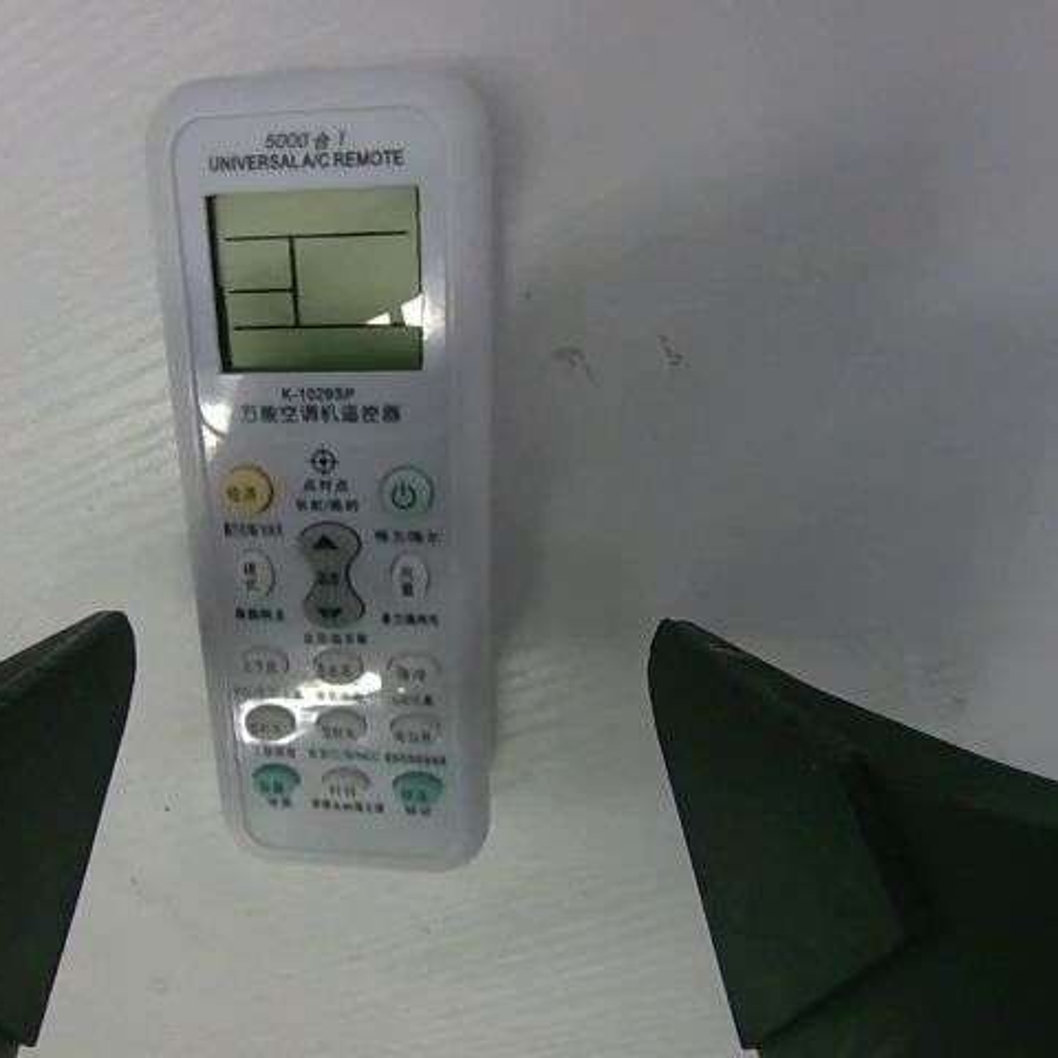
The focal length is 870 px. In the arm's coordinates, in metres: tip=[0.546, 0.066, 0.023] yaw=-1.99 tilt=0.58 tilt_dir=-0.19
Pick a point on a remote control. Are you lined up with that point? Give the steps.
Remote control: at (333, 472)
Where the gripper would land: (388, 635)
Offset right in the image ≈ -0.008 m
Offset up in the image ≈ 0.029 m
Image right, in the arm's axes = (cos(yaw), sin(yaw)) = (cos(-1.99), sin(-1.99)) = (-0.407, -0.913)
Image up, in the arm's axes = (-sin(yaw), cos(yaw)) = (0.913, -0.407)
Move = offset right × image right + offset up × image up = -0.008 × (-0.407, -0.913) + 0.029 × (0.913, -0.407) = (0.030, -0.004) m
Target = tip + move = (0.546, 0.066) + (0.030, -0.004) = (0.576, 0.062) m
Length of the move = √(0.030² + (-0.004)²) = 0.030 m
Lined up (within 0.02 m)? 0.030 ≥ 0.02, so no
